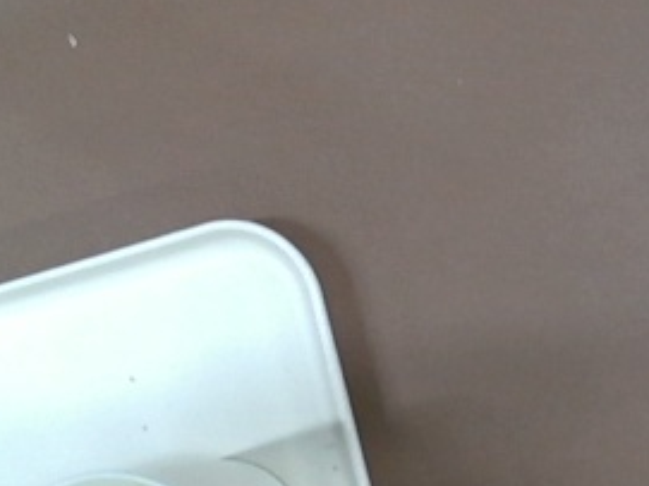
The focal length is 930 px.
Query: How far is the point at (x=592, y=152) from where the picture was taken in cm?
Result: 30.3 cm
Query: How far off is the point at (x=470, y=396) from whoever took this picture in cm?
Result: 31.1 cm
Query: From the camera, how far is the point at (x=537, y=341) in cm?
Result: 30.5 cm
Query: In this photo, does the point at (x=8, y=99) lie less than 20 cm from the point the shot was taken from? True or false?
Result: false
Query: Depth of the point at (x=645, y=276) from the viewer in cm?
Result: 29.5 cm
Query: Find the distance between the point at (x=547, y=422) and the camera. Use cm.
Result: 30.2 cm
